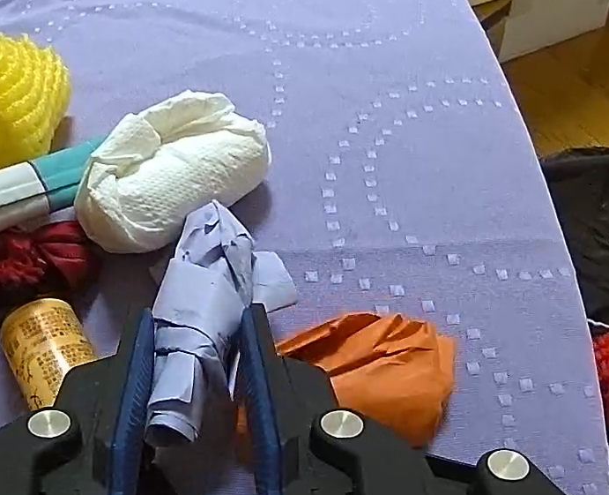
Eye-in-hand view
Straight-line distance, pixel x=40, y=46 to the white tissue wad located at x=180, y=170? -> 168 mm
What is the distance between the camera and the white tissue wad located at x=180, y=170? -> 152 mm
The crumpled pale blue paper located at x=206, y=307 — depth? -> 117 mm
